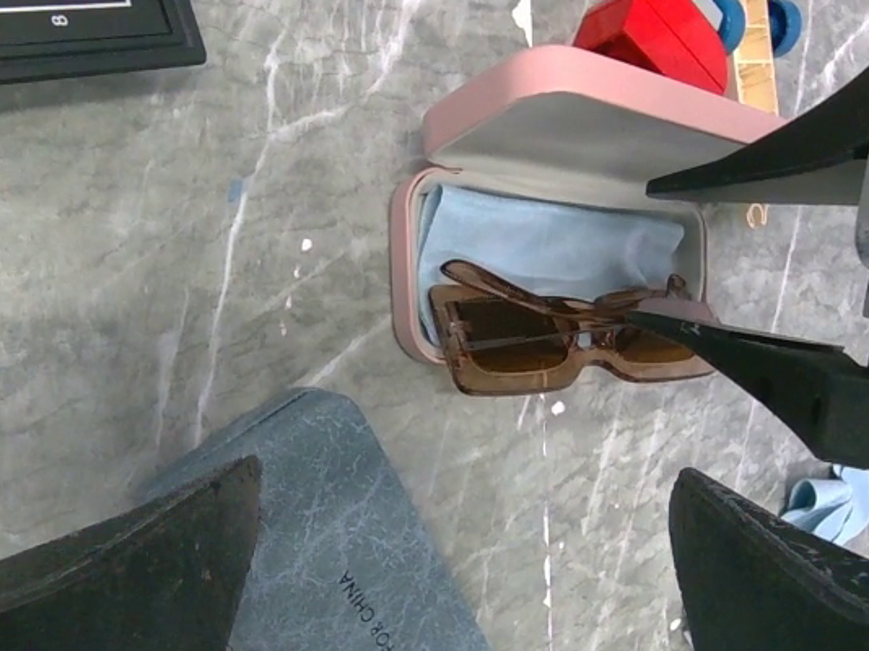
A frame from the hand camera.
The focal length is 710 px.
1. My fingers vs the pink case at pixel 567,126: how far apart, left to right?
right 2.9 cm
2. Find: distance between gripper tips and the red block.
22.1 cm
3. At what distance from the camera does the pink case appear?
21.9 cm
4. Give me the fingertip distance to the cloth at pixel 572,251.
16.7 cm
